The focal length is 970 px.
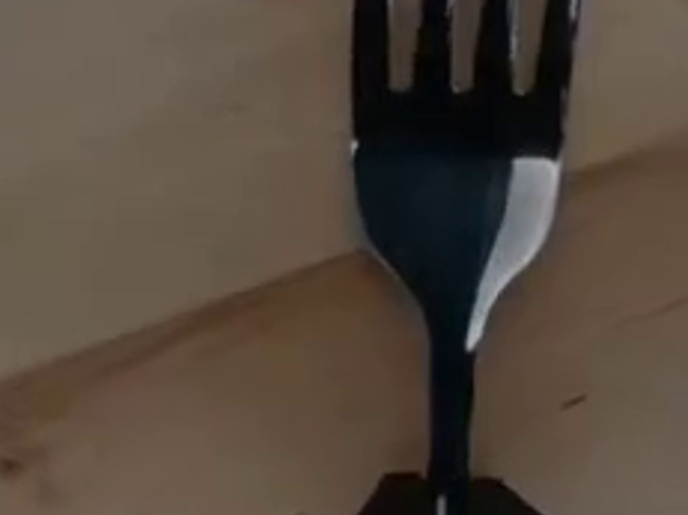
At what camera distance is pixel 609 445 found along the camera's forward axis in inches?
4.23

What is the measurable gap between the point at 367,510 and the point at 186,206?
3.8cm

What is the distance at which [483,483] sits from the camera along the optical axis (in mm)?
99

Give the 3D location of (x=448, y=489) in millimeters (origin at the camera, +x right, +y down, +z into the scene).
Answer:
(11, 24, 99)

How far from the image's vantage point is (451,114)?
93mm

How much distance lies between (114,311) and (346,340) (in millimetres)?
26

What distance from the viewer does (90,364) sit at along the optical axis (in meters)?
0.109

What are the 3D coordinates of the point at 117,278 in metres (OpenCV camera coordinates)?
(-0.025, 0.002, 0.107)

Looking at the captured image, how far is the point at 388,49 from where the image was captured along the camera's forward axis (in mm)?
95

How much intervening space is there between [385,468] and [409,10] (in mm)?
51

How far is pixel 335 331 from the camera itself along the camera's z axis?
108mm

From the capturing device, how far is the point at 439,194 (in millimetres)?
93

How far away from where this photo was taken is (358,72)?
0.314ft

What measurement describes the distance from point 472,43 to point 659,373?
0.138 feet
